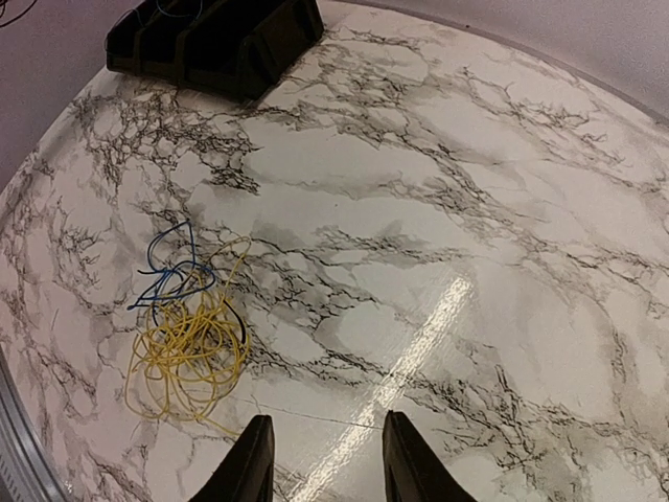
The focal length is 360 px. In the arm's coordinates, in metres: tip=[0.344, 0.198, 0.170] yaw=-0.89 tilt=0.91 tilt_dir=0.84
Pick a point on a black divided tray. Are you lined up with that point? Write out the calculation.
Black divided tray: at (184, 56)
Going straight down, the gripper lands at: (375, 414)
Gap right in the picture ~ -0.194 m
Gap up in the picture ~ 0.383 m
Picture right, in the arm's axes = (cos(yaw), sin(yaw)) = (cos(-0.89), sin(-0.89)) = (0.629, -0.777)
Picture up, in the arm's axes = (-sin(yaw), cos(yaw)) = (0.777, 0.629)
Move = gap right * picture right + gap up * picture up = -0.194 * (0.629, -0.777) + 0.383 * (0.777, 0.629) = (0.176, 0.392) m
Goal = tip + move = (0.344, 0.198) + (0.176, 0.392) = (0.520, 0.590) m
Distance to move = sqrt(0.176**2 + 0.392**2) = 0.430 m
Lined up (within 0.02 m)? 0.430 >= 0.02, so no
